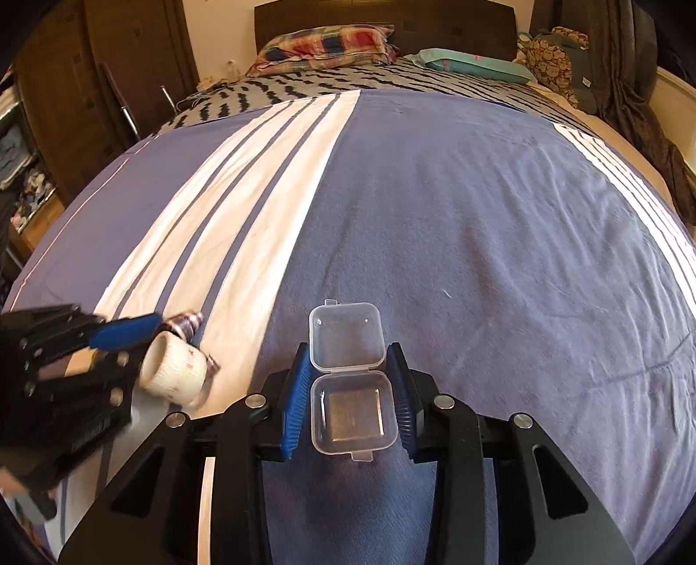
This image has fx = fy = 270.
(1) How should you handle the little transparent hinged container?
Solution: Grip it gently by its sides so that you don't crack the thin plastic or strain the hinge.
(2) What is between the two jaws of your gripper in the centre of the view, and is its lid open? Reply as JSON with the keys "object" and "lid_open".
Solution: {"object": "small clear plastic box", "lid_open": true}
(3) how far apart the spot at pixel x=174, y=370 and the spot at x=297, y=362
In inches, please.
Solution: 2.4 inches
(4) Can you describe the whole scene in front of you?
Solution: You are facing a bed covered with a blue sheet that has white stripes, with pillows and a dark headboard at the far end. Black gripper jaws with blue pads are on either side of a small open clear plastic container, and another black gripper with a blue pad is at the left beside a whitish cylindrical object. Dark brown wardrobe doors stand at the left and a dark curtain hangs at the right.
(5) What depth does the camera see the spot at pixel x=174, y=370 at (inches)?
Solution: 4.1 inches
